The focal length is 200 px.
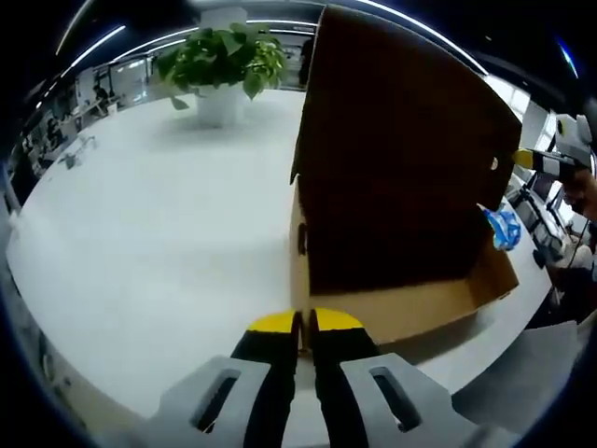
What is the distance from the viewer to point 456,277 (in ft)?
0.72

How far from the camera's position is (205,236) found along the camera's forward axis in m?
0.23

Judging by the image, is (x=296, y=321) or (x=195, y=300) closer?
(x=296, y=321)

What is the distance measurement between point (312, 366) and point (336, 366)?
126mm

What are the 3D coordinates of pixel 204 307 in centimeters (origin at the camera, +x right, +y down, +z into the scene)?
(-10.6, 8.9, 17.3)

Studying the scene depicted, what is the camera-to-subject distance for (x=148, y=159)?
33.3 centimetres

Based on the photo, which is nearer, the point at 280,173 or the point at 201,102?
the point at 280,173

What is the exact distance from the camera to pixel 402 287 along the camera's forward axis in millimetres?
206

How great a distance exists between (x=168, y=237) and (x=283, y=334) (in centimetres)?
22.4

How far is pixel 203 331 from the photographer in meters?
0.16

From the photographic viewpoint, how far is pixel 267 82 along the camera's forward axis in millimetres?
446

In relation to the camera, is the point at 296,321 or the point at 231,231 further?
the point at 231,231

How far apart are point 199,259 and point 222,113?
1.357ft

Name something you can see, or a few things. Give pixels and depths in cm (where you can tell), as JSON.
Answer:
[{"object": "leafy green pot plant", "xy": [223, 71], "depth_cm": 31.3}, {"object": "shoe box", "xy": [393, 299], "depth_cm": 19.5}, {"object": "lid", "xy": [400, 159]}]

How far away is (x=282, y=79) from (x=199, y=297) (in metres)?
0.57

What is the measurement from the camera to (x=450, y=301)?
0.20 m

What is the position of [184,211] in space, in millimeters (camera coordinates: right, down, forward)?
(-180, -16, 252)

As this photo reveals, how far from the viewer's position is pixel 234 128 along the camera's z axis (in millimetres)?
460
